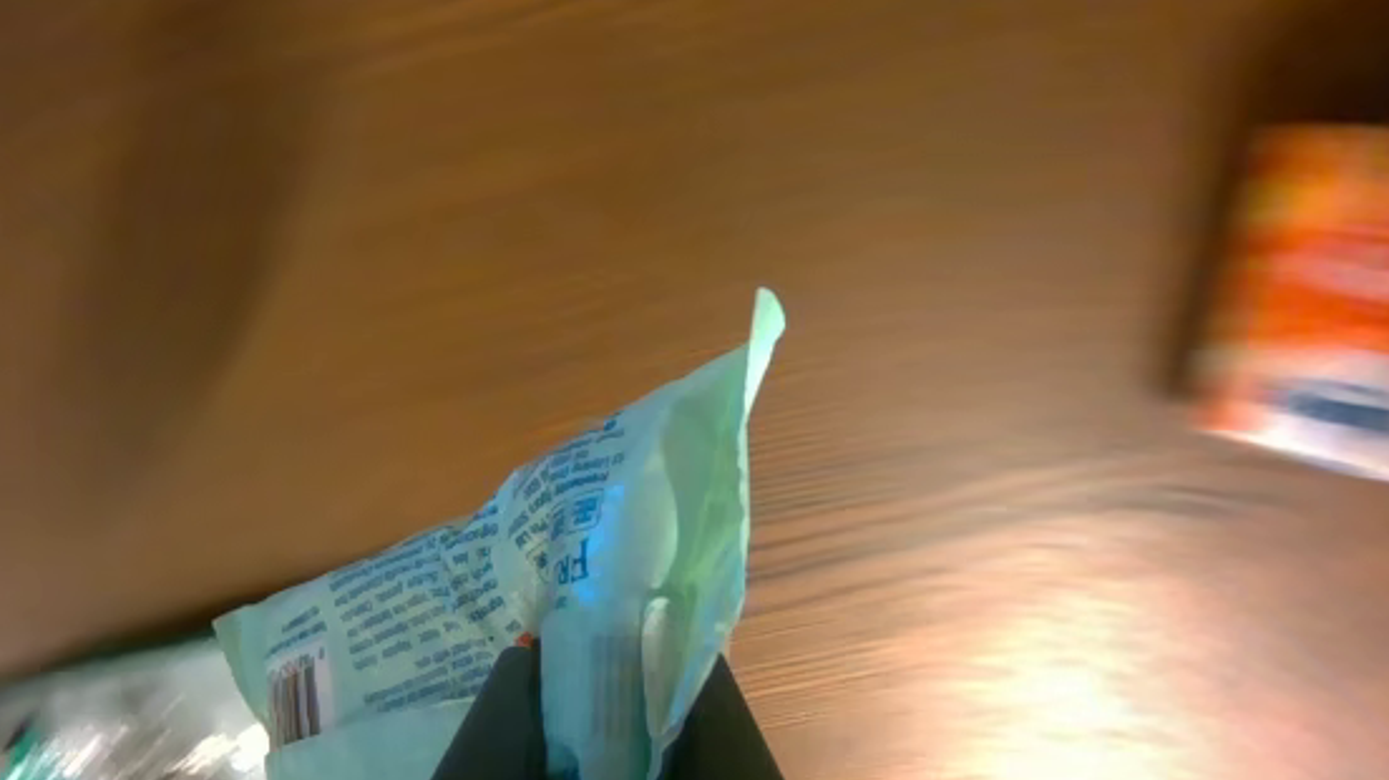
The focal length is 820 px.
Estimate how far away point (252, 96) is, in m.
0.209
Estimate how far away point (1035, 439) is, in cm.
22.7
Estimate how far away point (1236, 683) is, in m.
0.244
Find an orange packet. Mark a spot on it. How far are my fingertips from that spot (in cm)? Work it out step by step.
Where the fingertips would meet: pixel (594, 697), depth ≈ 9.5 cm
Orange packet: pixel (1304, 358), depth ≈ 20.1 cm
Forward = object depth - fingertip depth = 20.1 - 9.5 = 10.6 cm
Right of the fingertips ≈ 17.6 cm
Down from the fingertips ≈ -4.4 cm
Total distance = sqrt(forward^2 + right^2 + down^2) = sqrt(10.6^2 + 17.6^2 + (-4.4)^2) = 21.0 cm
